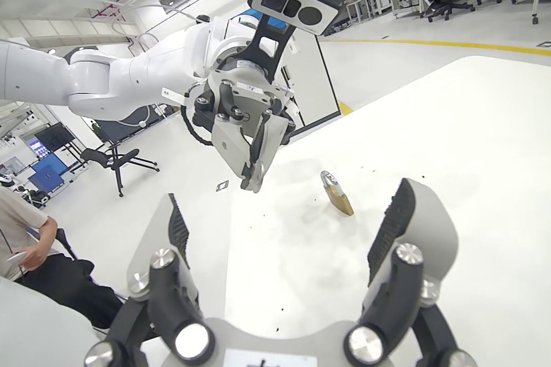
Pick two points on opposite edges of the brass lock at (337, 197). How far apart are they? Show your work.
Physical size ≈ 6.8 cm
Edge pixels: (321, 171), (348, 215)
Apparent size = √((348 - 321)² + (215 - 171)²) = 52 px
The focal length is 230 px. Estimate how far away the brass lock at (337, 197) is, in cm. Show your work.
Depth = focal length × physical size / apparent size = 230 × 6.8 / 52 = 30.1 cm
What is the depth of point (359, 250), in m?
0.26
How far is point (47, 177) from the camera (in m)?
4.76
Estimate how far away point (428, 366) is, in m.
0.06
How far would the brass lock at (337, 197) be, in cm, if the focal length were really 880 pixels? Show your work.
Depth = focal length × physical size / apparent size = 880 × 6.8 / 52 = 115.1 cm
